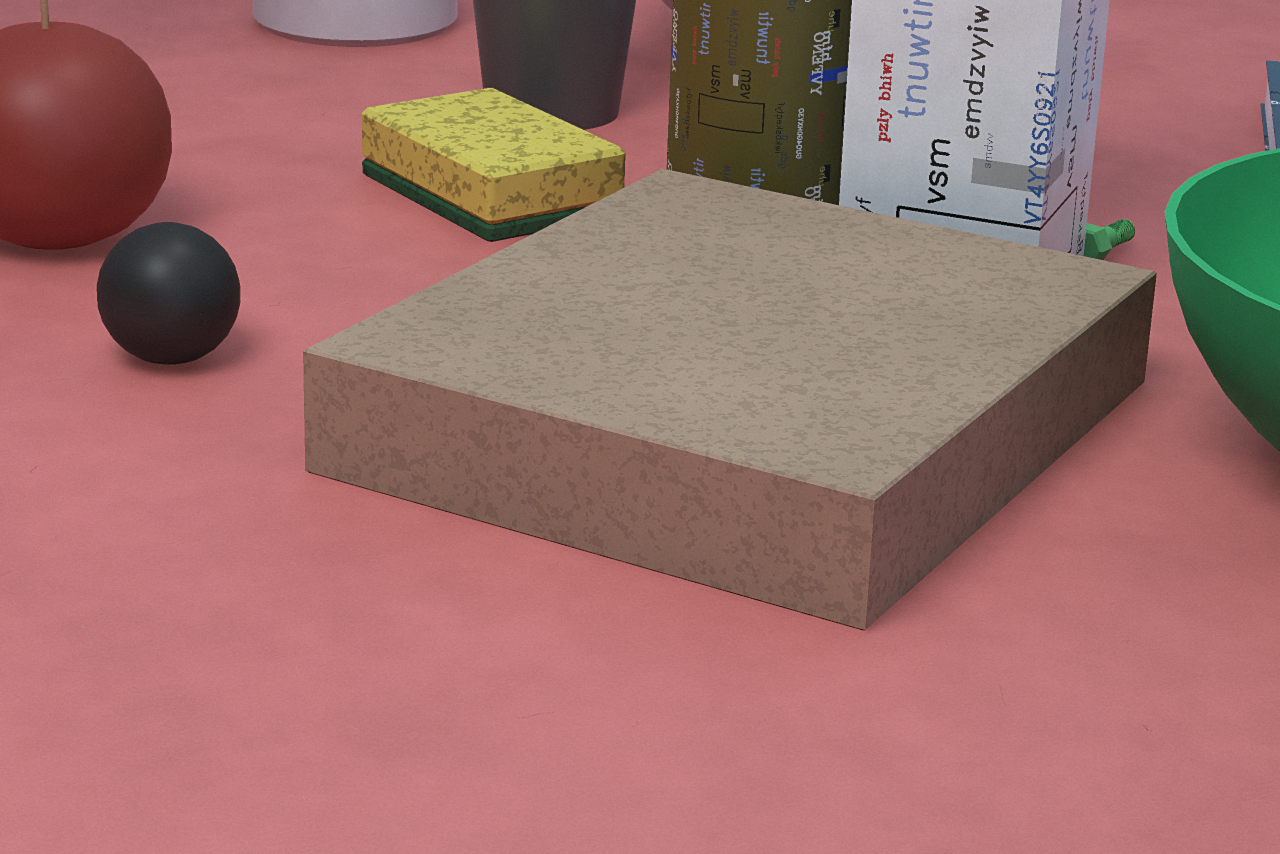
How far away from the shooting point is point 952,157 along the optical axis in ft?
2.835

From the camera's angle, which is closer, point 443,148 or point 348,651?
point 348,651

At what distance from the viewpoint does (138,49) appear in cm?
114.5

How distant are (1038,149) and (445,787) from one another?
1.124 ft

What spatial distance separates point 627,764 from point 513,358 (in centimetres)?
15.9

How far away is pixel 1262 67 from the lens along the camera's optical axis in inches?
46.28

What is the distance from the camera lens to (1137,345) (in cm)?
82.1

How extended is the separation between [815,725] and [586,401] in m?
0.122

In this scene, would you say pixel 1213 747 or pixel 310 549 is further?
pixel 310 549

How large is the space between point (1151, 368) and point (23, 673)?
0.374 metres

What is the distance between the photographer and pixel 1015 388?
0.735 metres

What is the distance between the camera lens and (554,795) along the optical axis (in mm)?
602

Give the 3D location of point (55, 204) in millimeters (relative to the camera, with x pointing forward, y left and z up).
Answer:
(882, 189, 72)

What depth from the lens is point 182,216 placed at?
0.951m

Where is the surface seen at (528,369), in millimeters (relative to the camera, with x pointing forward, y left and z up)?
(733, 30, 15)

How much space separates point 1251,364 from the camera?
715 mm

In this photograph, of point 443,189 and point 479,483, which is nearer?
point 479,483
